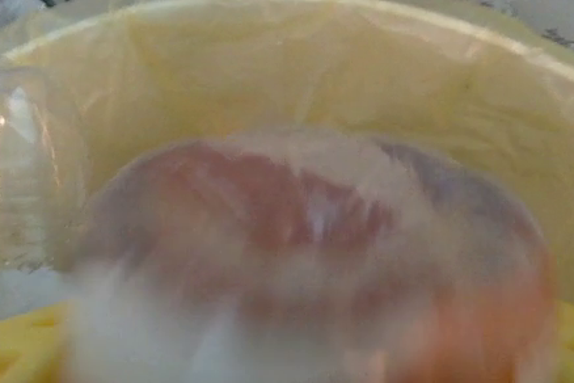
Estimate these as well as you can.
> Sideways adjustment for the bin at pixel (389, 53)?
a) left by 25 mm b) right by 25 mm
b)
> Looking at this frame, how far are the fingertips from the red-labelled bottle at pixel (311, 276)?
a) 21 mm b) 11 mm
a)
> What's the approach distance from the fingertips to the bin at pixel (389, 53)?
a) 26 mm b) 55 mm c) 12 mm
b)
